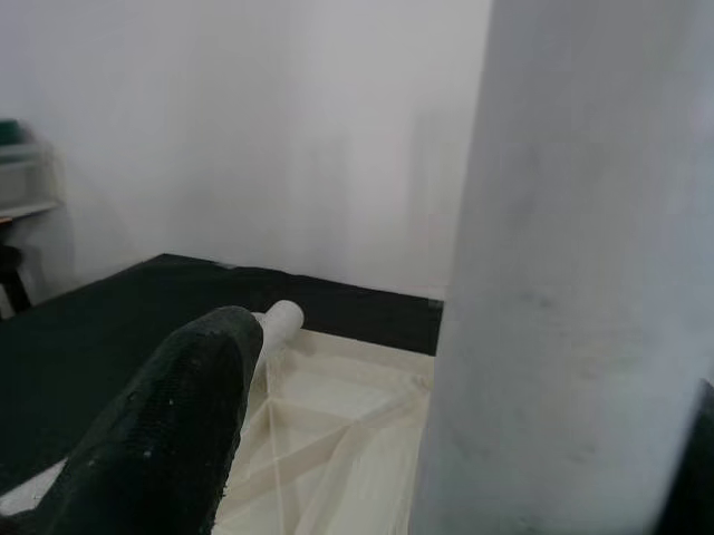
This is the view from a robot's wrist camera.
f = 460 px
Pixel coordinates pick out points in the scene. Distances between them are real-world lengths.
The distance from the spot at column 617, row 89 to the spot at column 376, row 391 is 54.2 centimetres.
The spot at column 260, row 443 lies at roughly 46.2 centimetres from the camera.
From the lens, the spot at column 617, row 89 is about 5.3 centimetres away.
In the depth comparison of the spot at column 376, row 391 and the spot at column 227, row 417, the closer one is the spot at column 227, row 417.
Given the spot at column 209, row 428 and the spot at column 285, row 488, the farther one from the lens is the spot at column 285, row 488.
